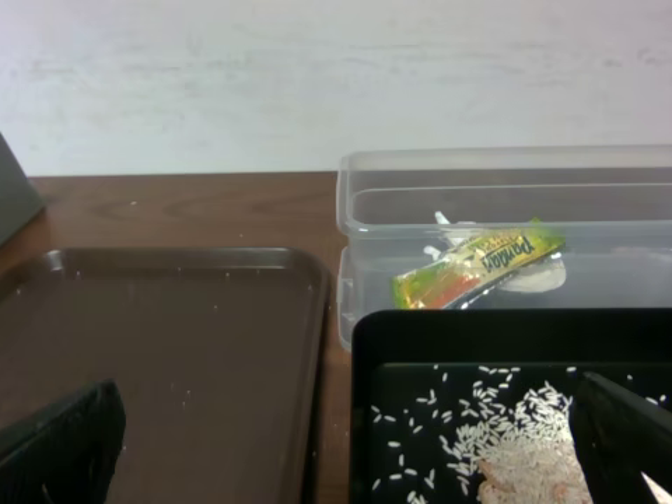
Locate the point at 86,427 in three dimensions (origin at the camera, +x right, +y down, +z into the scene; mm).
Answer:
(-47, 33, 85)

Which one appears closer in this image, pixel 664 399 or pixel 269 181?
pixel 664 399

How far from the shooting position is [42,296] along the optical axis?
1.319ft

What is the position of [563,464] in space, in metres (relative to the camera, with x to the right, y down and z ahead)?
(0.124, 0.116, 0.246)

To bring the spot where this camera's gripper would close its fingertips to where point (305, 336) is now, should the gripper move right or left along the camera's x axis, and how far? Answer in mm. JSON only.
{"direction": "left", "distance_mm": 23}

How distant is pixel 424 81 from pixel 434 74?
0.014 meters

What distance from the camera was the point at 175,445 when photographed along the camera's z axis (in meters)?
0.270

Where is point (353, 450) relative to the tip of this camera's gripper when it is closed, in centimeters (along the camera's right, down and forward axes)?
(0.9, 7.0, 14.4)

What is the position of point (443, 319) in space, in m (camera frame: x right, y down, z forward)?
(0.071, 0.045, 0.302)

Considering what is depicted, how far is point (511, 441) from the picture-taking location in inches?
10.27

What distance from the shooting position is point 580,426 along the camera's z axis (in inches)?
3.57

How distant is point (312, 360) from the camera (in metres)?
0.320

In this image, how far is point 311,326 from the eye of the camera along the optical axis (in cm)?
35.1

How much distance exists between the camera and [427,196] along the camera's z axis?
38.8cm

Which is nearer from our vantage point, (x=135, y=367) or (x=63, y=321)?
(x=135, y=367)

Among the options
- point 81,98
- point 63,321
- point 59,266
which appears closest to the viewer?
point 63,321

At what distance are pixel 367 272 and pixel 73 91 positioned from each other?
50.5 centimetres

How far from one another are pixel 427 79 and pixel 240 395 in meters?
0.427

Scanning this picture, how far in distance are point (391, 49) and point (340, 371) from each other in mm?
391

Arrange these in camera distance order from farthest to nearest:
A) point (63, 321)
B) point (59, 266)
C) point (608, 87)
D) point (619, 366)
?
1. point (608, 87)
2. point (59, 266)
3. point (63, 321)
4. point (619, 366)

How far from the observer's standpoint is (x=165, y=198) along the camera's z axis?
564 mm

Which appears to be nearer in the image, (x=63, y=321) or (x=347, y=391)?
(x=347, y=391)

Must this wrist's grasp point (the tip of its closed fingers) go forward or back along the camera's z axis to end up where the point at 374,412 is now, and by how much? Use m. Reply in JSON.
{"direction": "forward", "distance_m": 0.188}

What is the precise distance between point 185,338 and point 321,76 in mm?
359

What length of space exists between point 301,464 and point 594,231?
9.59 inches

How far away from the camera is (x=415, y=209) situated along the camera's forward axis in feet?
1.294

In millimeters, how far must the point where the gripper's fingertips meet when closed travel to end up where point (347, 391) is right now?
212
